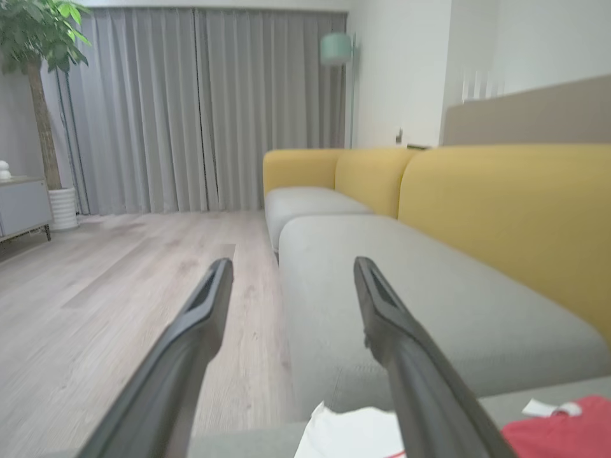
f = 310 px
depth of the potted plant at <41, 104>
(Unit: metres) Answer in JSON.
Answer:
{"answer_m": 2.40}
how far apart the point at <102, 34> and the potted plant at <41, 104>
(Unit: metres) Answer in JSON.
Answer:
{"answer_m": 1.07}
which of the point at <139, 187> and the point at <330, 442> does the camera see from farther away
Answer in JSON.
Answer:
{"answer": "point at <139, 187>"}
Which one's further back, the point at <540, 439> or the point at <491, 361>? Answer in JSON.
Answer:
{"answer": "point at <491, 361>"}
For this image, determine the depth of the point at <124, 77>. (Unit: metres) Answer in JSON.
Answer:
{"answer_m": 3.07}
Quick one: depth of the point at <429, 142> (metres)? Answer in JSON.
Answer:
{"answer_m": 1.85}
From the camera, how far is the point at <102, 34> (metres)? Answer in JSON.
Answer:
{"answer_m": 2.95}
